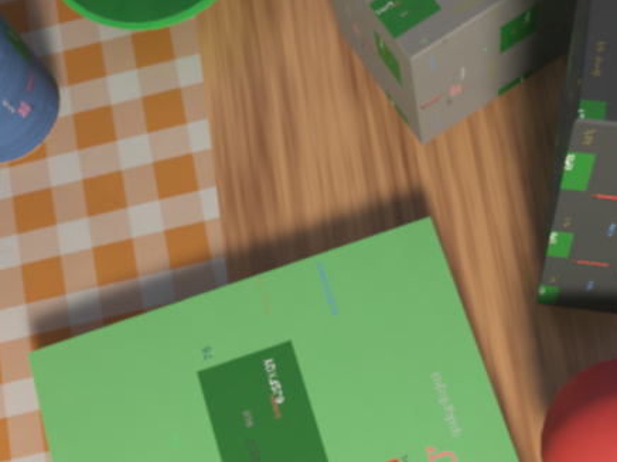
(1) Find the depth of the point at <132, 386>. I need it in mm.
Solution: 444mm.
(2) how far away is the point at <569, 187> from the camera in this shot
I need it in mm.
Solution: 305mm.
(3) In this image, is the point at <382, 245> over 220mm away from the camera? (Y/N)
Solution: Y.
(4) how about the point at <361, 317>, is it farther than 1000mm from the camera
(Y/N)
Solution: N.
(5) Is the point at <563, 390> less than 500mm out from the lens? (Y/N)
Solution: Y.
(6) Quick one: depth of the point at <139, 369> (mm)?
Solution: 446mm.
(7) How far away from the viewer does the point at <597, 290> sit (mm)?
Solution: 404mm.
